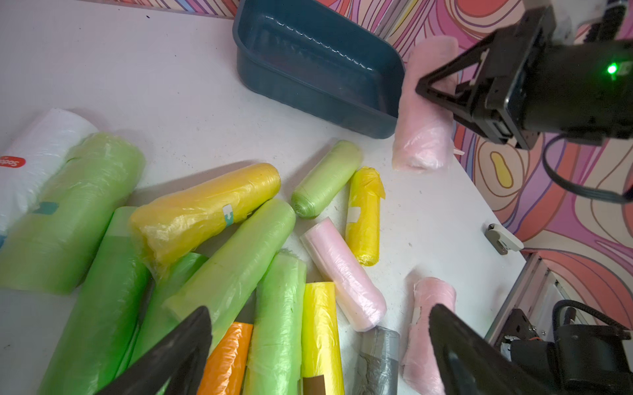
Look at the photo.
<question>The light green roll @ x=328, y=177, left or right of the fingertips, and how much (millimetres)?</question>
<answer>It comes to 16 mm right.</answer>
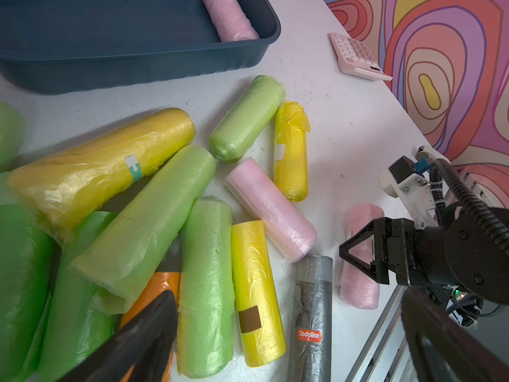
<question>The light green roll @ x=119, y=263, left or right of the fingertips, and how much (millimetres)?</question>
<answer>It comes to 127 mm left.</answer>
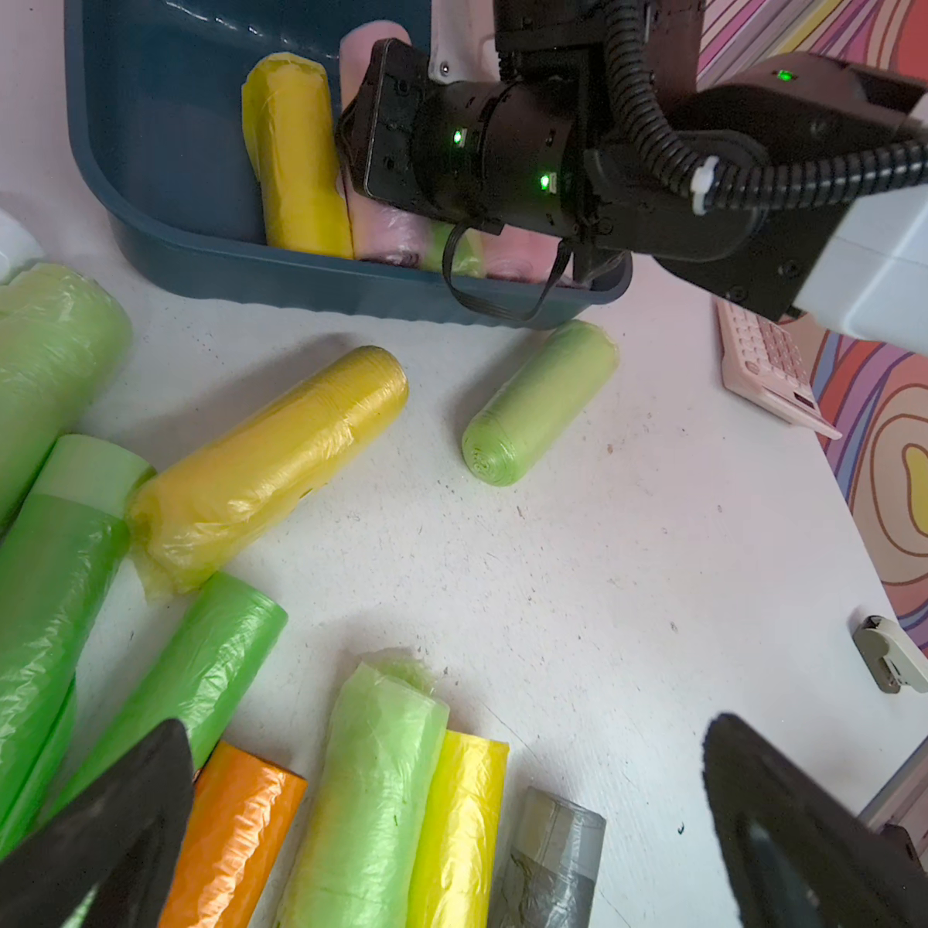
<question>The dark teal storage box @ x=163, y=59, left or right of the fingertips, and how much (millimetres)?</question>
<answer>It comes to 182 mm left.</answer>
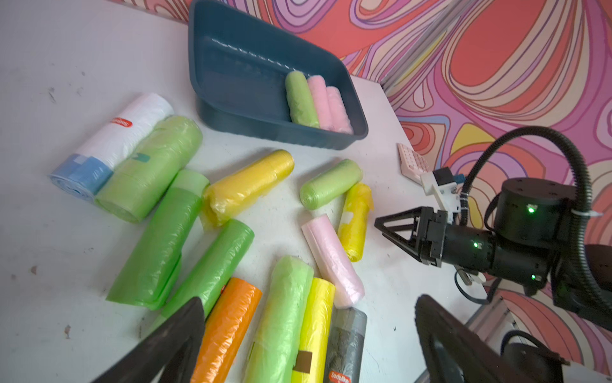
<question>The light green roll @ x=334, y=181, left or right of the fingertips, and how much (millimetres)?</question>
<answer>It comes to 51 mm right.</answer>
